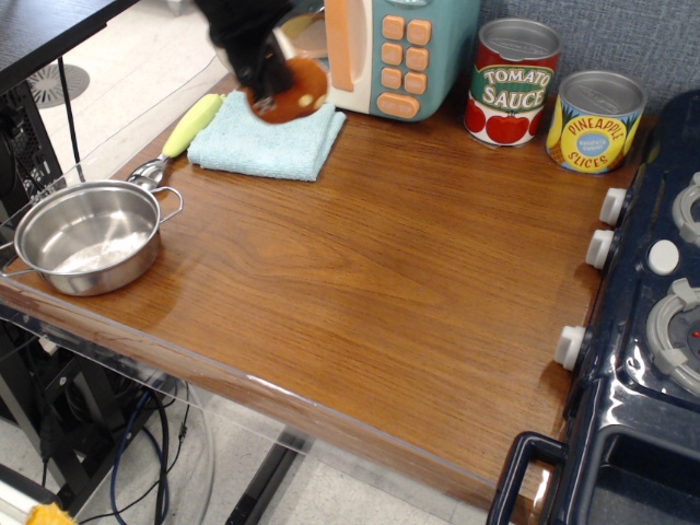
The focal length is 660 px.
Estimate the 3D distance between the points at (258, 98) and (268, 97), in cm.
0.6
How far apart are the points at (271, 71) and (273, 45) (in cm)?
2.0
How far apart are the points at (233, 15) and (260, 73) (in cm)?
3.4
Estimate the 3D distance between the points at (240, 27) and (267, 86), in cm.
3.6
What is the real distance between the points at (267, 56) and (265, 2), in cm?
3.4
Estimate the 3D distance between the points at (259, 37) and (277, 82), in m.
0.057
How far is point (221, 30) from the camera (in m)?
0.373
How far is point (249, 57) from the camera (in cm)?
36.5
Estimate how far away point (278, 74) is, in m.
0.418
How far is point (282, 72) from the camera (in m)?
0.407
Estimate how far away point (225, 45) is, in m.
0.374
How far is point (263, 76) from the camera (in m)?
0.382
